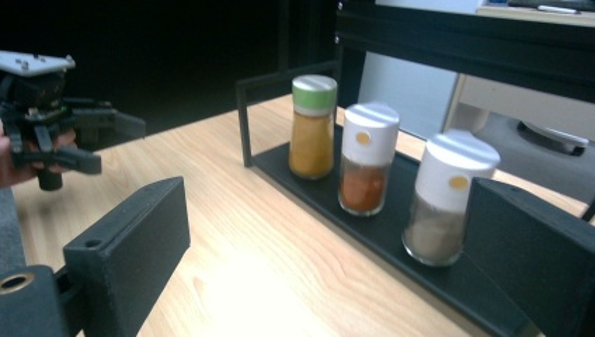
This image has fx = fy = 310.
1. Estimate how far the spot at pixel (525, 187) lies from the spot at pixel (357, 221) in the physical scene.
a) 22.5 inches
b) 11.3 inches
b)
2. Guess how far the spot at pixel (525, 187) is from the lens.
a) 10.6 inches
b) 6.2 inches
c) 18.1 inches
c)
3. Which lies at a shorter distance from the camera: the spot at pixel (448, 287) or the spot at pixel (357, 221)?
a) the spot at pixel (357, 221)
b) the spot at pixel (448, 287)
b)
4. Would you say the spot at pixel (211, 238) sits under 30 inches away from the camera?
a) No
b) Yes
b)
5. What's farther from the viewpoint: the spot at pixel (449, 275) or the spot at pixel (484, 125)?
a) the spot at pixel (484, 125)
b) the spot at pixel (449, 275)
a)
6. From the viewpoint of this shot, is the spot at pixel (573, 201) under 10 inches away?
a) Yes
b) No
b)
